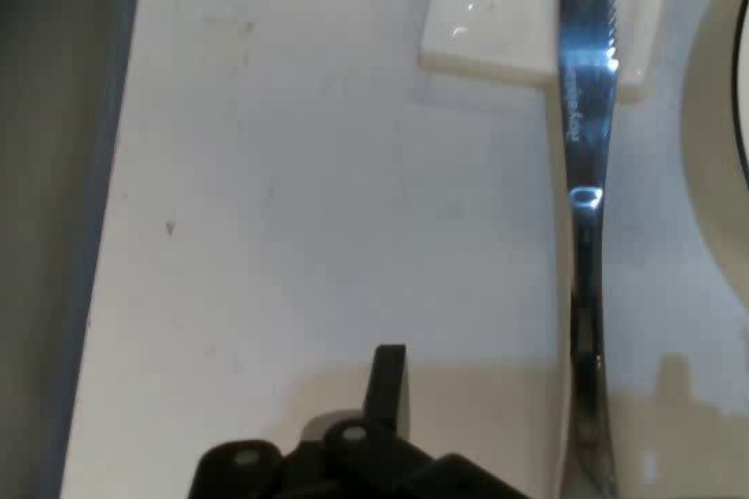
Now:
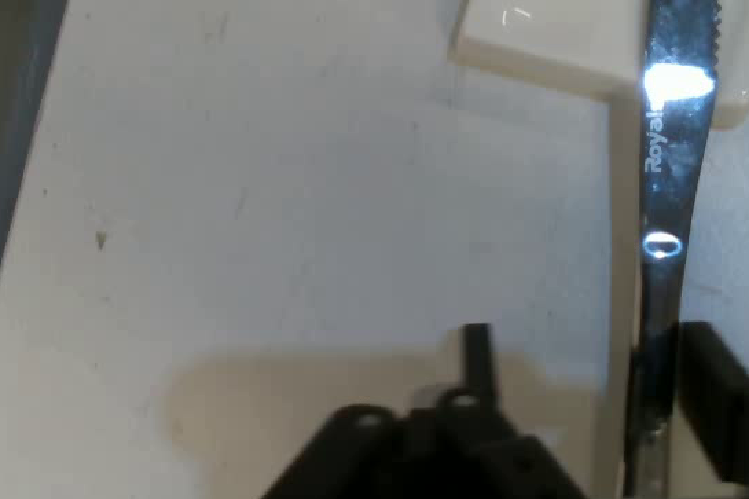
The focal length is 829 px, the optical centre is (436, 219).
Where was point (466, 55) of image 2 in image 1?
[431, 63]
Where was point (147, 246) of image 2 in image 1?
[204, 231]
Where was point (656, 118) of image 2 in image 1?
[572, 100]
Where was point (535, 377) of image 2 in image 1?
[502, 307]
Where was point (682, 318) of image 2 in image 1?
[612, 252]
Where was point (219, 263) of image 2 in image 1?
[258, 239]
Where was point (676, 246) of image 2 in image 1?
[597, 195]
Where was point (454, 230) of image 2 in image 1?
[432, 199]
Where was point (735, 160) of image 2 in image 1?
[646, 125]
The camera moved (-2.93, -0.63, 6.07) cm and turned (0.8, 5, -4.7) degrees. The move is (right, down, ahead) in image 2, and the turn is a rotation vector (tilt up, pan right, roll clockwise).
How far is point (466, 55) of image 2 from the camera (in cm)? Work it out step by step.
In image 1: (431, 63)
Lens distortion: small
Corrected for the turn = (431, 63) rotated by (-0.8, -5, 4.7) degrees = (371, 72)
Shift in x = 371 − 466 = -95 px
Pixels from centre = 371 − 436 = -65 px
Depth = (focal length × move right − pixels from centre × move ahead) ÷ shift = (829 × (-2.93) − (-65) × 6.07) ÷ (-95) = (-2428.97 − (-394.55)) ÷ (-95) = -2034.42 ÷ (-95) = 21.4 cm
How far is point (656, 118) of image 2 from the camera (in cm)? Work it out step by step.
In image 1: (572, 100)
Lens distortion: small
Corrected for the turn = (572, 100) rotated by (-0.8, -5, 4.7) degrees = (507, 121)
Shift in x = 507 − 656 = -149 px
Pixels from centre = 507 − 436 = 71 px
Depth = (focal length × move right − pixels from centre × move ahead) ÷ shift = (829 × (-2.93) − 71 × 6.07) ÷ (-149) = (-2428.97 − 430.97) ÷ (-149) = -2859.94 ÷ (-149) = 19.2 cm
